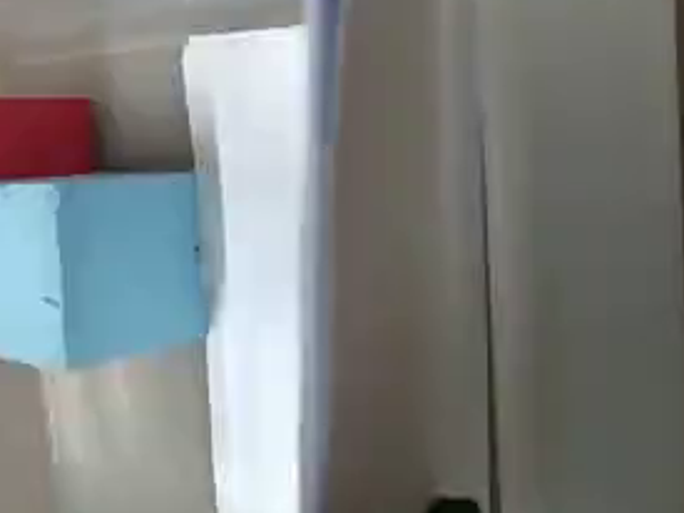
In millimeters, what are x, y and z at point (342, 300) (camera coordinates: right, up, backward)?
(0, -5, -111)

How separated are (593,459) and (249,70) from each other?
0.19 m

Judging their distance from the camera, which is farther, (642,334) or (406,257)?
(642,334)

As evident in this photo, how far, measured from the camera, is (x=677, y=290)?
237 millimetres

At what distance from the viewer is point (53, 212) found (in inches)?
12.19

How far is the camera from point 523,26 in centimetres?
16.4

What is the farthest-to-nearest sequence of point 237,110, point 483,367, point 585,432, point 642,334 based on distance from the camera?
point 237,110 → point 642,334 → point 585,432 → point 483,367

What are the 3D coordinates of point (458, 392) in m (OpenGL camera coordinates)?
(0.018, -0.020, -0.146)

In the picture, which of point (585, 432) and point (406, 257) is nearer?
point (406, 257)

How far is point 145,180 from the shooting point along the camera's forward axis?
33.5cm

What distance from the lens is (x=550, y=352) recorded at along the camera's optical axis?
6.85 inches

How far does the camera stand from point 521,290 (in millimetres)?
163

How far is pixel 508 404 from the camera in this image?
0.524 ft

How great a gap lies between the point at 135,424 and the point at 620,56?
268mm

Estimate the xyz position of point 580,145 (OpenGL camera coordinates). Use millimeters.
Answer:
(47, 22, -185)

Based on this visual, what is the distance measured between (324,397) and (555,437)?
80mm

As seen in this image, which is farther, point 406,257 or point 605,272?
point 605,272

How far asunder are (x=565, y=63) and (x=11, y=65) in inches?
11.96

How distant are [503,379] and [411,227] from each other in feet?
0.13

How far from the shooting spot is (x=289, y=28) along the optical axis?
31.7 centimetres

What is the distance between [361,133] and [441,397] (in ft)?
0.14

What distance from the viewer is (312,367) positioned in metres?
0.11

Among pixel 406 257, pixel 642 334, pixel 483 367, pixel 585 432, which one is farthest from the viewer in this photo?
pixel 642 334
